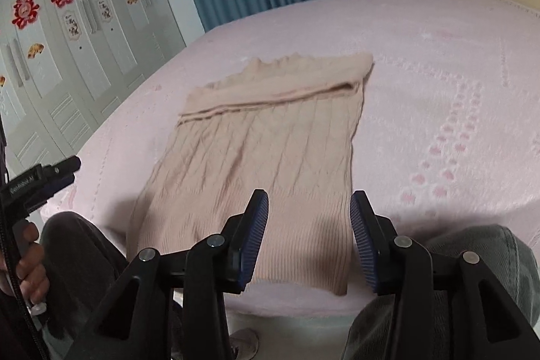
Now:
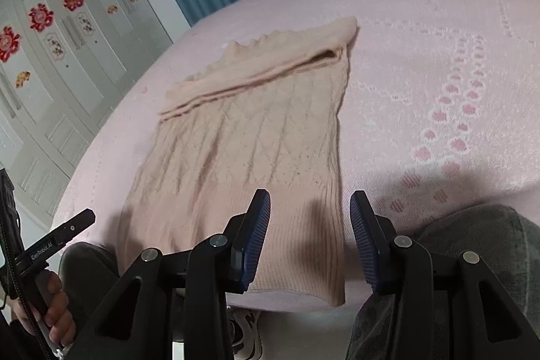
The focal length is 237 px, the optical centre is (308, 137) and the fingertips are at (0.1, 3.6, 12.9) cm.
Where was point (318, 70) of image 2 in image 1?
[336, 99]
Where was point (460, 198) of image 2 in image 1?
[446, 215]
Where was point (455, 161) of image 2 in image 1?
[444, 187]
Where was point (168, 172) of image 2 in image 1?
[191, 170]
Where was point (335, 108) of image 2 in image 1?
[350, 135]
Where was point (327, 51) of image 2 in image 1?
[345, 83]
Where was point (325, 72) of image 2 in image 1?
[343, 102]
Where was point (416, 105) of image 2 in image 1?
[417, 140]
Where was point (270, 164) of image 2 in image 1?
[293, 175]
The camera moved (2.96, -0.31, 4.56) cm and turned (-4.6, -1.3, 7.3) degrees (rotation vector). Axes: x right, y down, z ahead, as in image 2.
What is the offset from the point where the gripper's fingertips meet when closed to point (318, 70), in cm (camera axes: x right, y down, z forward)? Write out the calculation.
Same point in image 1: (336, 99)
Lens distortion: small
Corrected for the turn = (336, 99) rotated by (4.6, 1.3, -7.3) degrees = (336, 75)
Disparity in x = 336 - 318 = 18 px
Pixels from centre = 336 - 308 = 28 px
Depth = (focal length * move right - pixels from centre * move ahead) / disparity = (237 * 2.96 - 28 * 4.56) / 18 = (701.52 - 127.68) / 18 = 573.84 / 18 = 31.9 cm
Right of the camera ~ 1.3 cm
Down from the camera ~ -9.3 cm
Offset = (right, down, depth) - fingertips = (1.3, -9.3, 31.9) - (0.1, 3.6, 12.9) = (1.2, -12.9, 19.0) cm
Between the fingers? no
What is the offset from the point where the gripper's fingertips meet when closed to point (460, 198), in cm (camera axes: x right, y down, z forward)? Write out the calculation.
Same point in image 1: (446, 215)
Lens distortion: too large to triangulate
Estimated depth ~ 14.4 cm
Right of the camera ~ 11.1 cm
Down from the camera ~ 4.4 cm
Offset = (right, down, depth) - fingertips = (11.1, 4.4, 14.4) - (0.1, 3.6, 12.9) = (11.0, 0.8, 1.5) cm
Between the fingers? no
